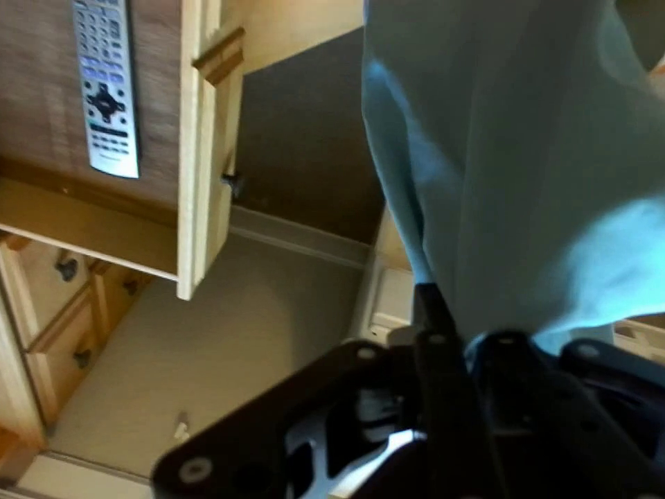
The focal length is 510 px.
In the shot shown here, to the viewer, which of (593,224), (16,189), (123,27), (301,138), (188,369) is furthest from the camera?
(301,138)

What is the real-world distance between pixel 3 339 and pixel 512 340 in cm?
68.1

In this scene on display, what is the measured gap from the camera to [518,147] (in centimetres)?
14.2

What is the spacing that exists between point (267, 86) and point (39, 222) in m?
0.695

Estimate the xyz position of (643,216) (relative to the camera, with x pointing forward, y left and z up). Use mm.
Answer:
(129, -81, 9)

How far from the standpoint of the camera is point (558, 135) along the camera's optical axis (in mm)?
140

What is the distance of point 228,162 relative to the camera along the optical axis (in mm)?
529

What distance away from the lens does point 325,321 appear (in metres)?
1.138

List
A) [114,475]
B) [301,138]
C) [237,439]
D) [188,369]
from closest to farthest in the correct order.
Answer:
[237,439]
[114,475]
[188,369]
[301,138]

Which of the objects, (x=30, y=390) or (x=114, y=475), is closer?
(x=30, y=390)

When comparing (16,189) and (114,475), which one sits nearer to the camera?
(16,189)

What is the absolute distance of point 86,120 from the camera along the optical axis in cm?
52.6

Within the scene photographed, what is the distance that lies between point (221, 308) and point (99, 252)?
0.546 m

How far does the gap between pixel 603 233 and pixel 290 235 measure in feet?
3.926

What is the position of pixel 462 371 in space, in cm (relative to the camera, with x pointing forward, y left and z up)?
(10.5, -2.7, -2.5)

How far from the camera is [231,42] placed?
44.5 cm

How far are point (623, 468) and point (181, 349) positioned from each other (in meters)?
0.987

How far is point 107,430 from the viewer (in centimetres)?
84.3

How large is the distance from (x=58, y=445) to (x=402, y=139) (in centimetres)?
85.9

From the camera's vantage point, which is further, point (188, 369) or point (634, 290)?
point (188, 369)

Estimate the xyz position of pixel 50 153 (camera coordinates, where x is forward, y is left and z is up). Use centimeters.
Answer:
(57.4, 31.0, 10.6)

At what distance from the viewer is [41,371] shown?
73.7 centimetres

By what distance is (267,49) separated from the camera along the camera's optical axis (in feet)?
2.125
